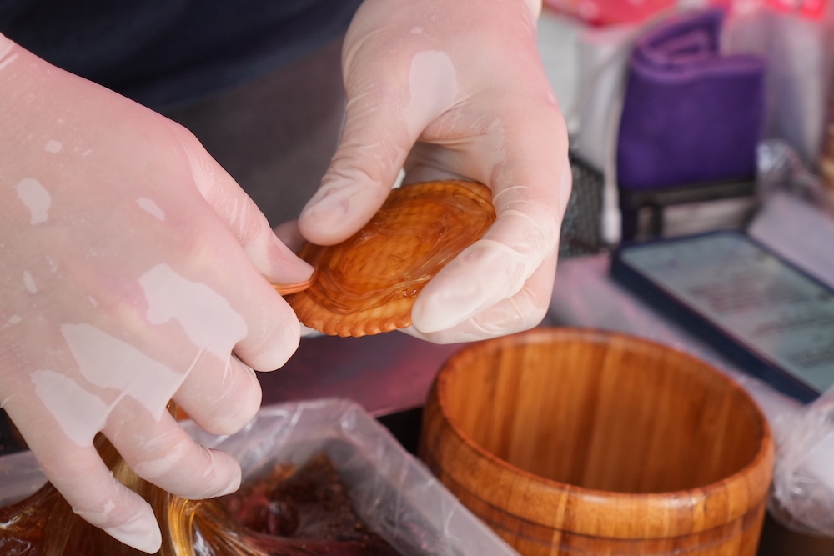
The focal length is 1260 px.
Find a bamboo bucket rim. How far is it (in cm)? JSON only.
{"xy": [597, 497], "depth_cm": 42.6}
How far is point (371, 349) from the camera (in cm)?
59.0
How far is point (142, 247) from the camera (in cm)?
37.8
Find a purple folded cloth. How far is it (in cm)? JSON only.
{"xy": [689, 107], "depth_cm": 73.2}
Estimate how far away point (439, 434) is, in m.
0.462
